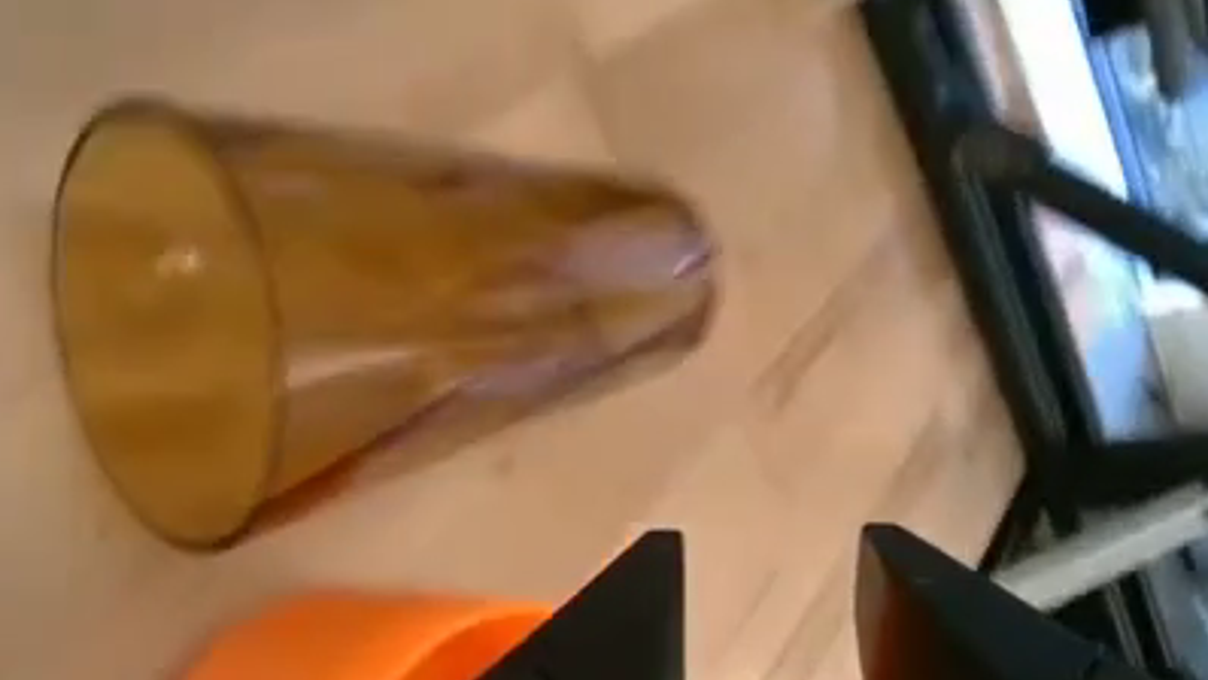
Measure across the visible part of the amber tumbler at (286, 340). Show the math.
Physical span: about 12.8 cm
Opposite edges: (56, 305), (599, 388)
Apparent span = sqrt((599 - 56)^2 + (388 - 305)^2) = 549 px
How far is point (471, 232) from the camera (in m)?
0.215
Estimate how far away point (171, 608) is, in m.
0.232
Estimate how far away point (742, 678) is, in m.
0.378
